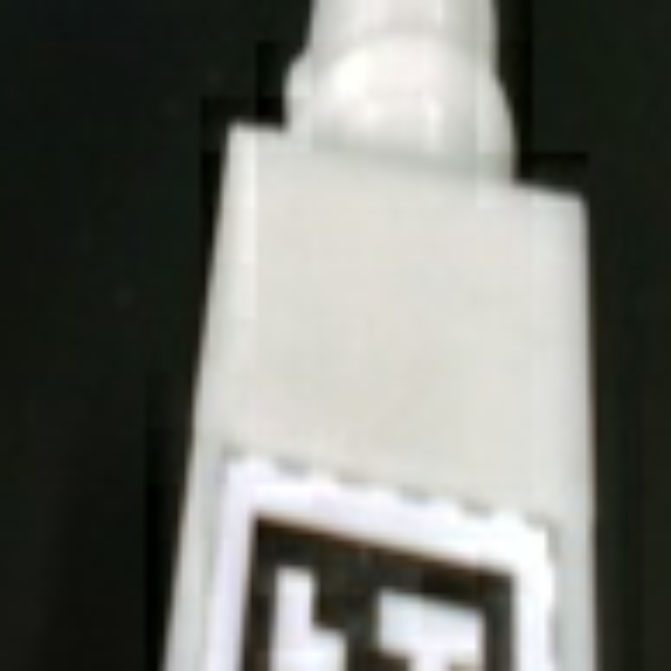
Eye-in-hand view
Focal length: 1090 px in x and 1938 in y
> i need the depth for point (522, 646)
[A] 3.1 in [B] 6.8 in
A
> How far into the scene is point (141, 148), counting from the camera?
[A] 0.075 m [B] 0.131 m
B
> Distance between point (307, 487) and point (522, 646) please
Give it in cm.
1.7 cm.
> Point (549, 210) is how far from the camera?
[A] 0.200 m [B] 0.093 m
B
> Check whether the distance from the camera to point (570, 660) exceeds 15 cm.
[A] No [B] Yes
A
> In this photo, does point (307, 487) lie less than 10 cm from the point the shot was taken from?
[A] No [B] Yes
B
